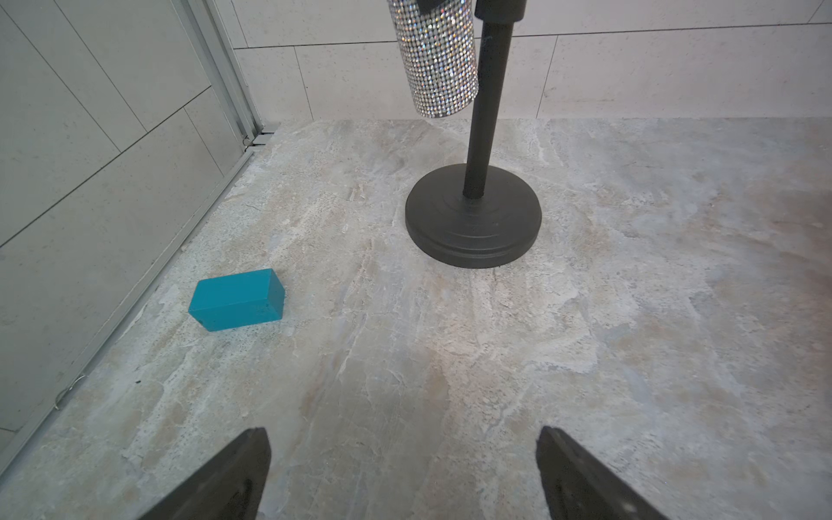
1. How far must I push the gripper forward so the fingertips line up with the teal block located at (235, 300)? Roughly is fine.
Roughly 9 centimetres.
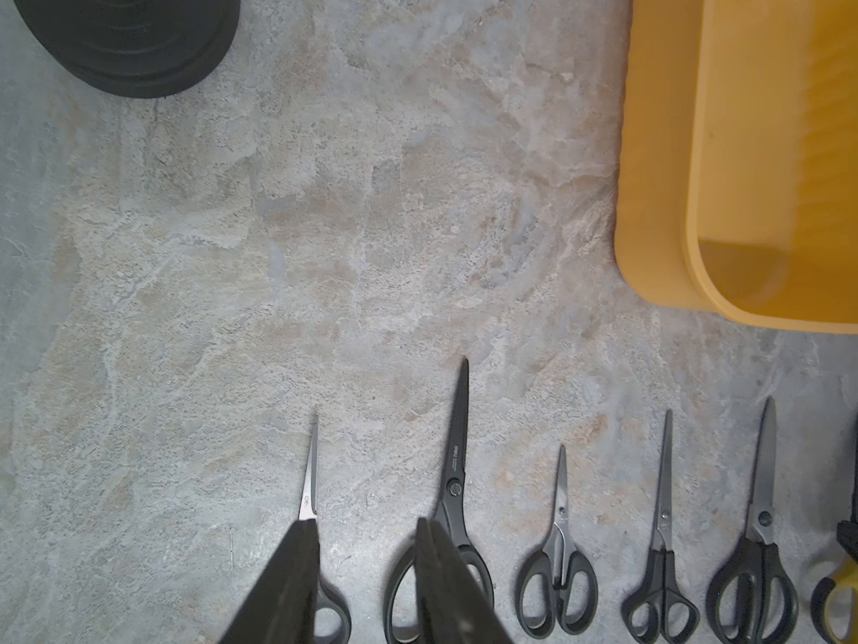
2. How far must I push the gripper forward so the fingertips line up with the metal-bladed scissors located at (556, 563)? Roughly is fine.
Roughly 9 centimetres.
